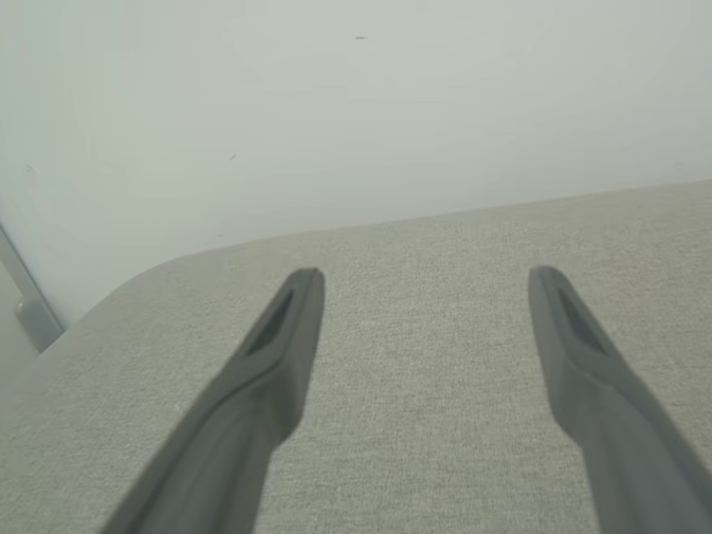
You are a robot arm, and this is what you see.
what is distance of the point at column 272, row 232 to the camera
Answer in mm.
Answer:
It's roughly 801 mm from the lens.
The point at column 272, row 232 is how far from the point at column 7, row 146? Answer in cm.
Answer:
About 40.3 cm, straight-line.
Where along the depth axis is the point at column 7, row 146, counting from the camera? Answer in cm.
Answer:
Looks like 82.7 cm.
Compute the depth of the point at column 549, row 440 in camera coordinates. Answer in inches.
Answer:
9.4 in, roughly.
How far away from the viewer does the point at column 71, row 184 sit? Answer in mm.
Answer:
Somewhere near 839 mm.
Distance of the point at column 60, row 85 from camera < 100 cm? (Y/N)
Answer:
Y
